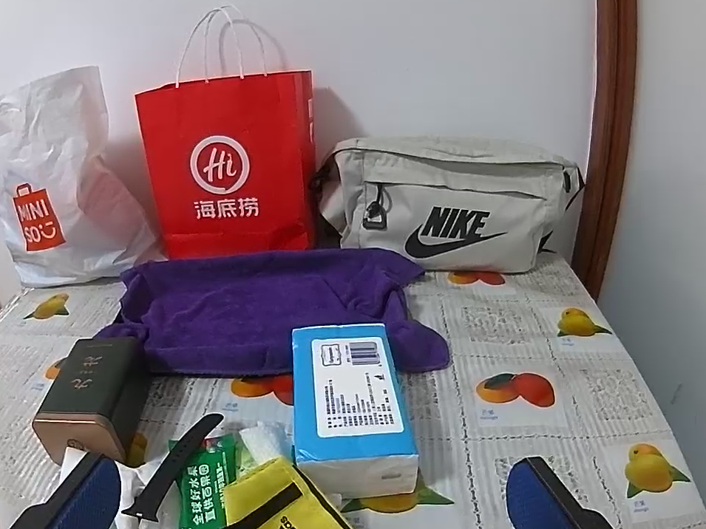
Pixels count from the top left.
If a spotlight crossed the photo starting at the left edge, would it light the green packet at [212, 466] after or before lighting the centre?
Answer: before
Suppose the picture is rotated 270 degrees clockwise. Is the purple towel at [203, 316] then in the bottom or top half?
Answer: bottom
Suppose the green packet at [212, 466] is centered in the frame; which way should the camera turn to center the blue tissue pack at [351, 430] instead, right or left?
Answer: right
